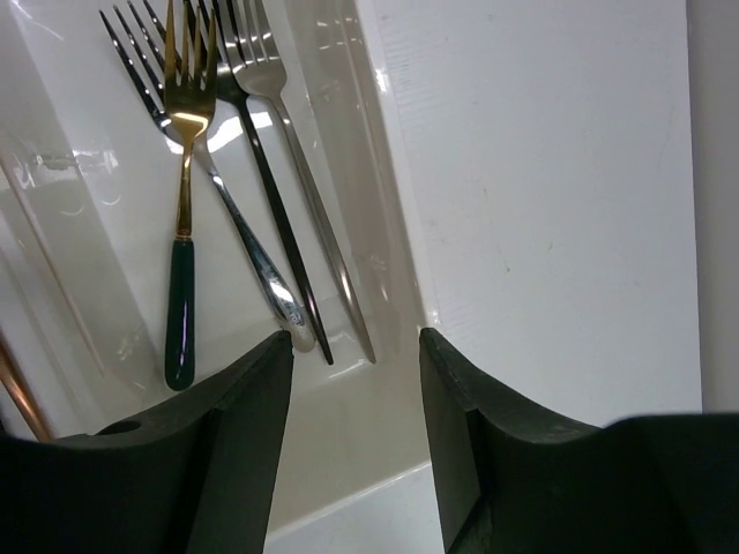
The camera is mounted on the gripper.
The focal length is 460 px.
The TCP must translate sideways to align with the silver fork located at (289,312), by 1.7 in left.
With respect to the gripper tips, the lateral displacement of the gold fork located at (188,91) is 3.3 in left.
Along the camera's viewing axis, the teal handle is 9.4 in out.
